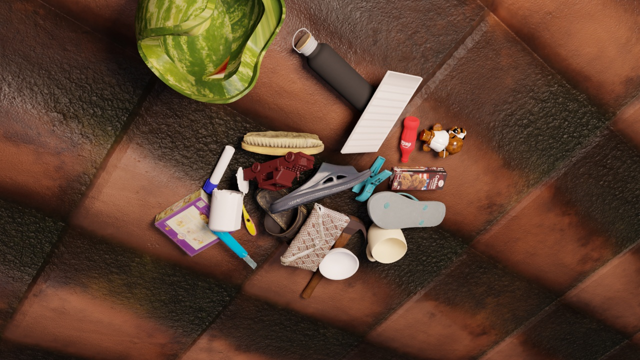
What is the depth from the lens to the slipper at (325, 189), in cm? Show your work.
Edge pixels: (269, 209), (371, 172)
Actual size across the view: about 26.5 cm
Size in pixels = sqrt((371 - 269)^2 + (209 - 172)^2) = 109 px
Focal length: about 460 px
Distance from the camera = focal length * actual size / size in pixels = 460 * 26.5 / 109 = 111.8 cm
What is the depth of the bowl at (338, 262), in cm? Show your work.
Edge pixels: (318, 265), (359, 265)
Actual size across the view: about 11.2 cm
Size in pixels = 359 - 318 = 41 px
Distance from the camera = focal length * actual size / size in pixels = 460 * 11.2 / 41 = 125.7 cm
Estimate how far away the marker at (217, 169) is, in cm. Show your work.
Edge pixels: (232, 146), (206, 193)
Actual size across the view: about 12.9 cm
Size in pixels = sqrt((232 - 206)^2 + (193 - 146)^2) = 54 px
Distance from the camera = focal length * actual size / size in pixels = 460 * 12.9 / 54 = 109.9 cm
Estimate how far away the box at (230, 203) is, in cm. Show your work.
Edge pixels: (240, 167), (227, 232)
Actual size across the view: about 16.1 cm
Size in pixels = sqrt((240 - 227)^2 + (232 - 167)^2) = 66 px
Distance from the camera = focal length * actual size / size in pixels = 460 * 16.1 / 66 = 112.2 cm
